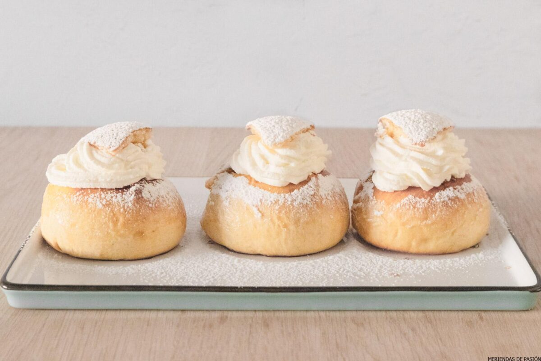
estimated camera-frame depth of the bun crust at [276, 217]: 0.558 m.
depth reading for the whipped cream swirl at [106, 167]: 0.555 m.
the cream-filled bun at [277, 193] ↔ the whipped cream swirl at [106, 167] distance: 0.098 m.
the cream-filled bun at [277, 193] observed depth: 0.563 m.
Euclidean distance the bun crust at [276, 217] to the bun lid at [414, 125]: 0.097 m.
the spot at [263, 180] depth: 0.565 m.
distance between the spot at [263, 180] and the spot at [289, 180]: 0.015 m.
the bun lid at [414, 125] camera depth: 0.571 m.
